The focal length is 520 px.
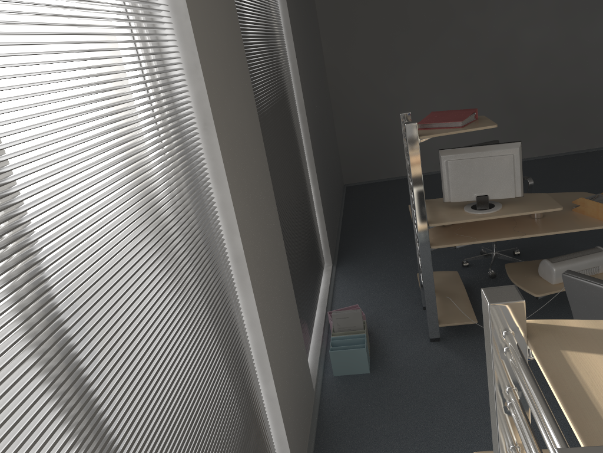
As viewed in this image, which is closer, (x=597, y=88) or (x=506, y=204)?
(x=506, y=204)

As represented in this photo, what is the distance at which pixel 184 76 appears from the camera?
1.97m

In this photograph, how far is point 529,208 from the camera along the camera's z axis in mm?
3380

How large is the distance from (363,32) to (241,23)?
4796mm

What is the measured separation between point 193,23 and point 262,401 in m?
1.63

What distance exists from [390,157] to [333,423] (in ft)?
17.7

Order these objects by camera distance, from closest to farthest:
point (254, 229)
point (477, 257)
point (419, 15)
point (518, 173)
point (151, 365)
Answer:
1. point (151, 365)
2. point (254, 229)
3. point (518, 173)
4. point (477, 257)
5. point (419, 15)

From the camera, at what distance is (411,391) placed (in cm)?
326

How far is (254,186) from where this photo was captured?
2513mm

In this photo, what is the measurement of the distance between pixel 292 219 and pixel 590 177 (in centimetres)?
453

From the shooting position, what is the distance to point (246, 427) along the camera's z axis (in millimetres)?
2115

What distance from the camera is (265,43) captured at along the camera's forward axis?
3633mm

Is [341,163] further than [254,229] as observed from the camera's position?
Yes

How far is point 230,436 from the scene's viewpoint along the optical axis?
1.93 m

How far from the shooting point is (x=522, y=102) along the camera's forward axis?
7.42 meters

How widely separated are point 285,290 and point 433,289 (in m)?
1.22

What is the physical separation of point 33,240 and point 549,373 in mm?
1003

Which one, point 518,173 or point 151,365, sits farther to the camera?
point 518,173

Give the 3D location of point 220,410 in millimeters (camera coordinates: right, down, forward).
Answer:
(-288, 655, 1860)

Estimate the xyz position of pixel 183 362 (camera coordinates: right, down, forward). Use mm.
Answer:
(-362, 416, 1600)

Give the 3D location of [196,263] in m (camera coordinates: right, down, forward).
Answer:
(-0.36, 0.13, 1.81)

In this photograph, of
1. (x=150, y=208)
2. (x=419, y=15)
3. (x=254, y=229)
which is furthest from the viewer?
(x=419, y=15)

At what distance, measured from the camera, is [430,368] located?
11.3 feet
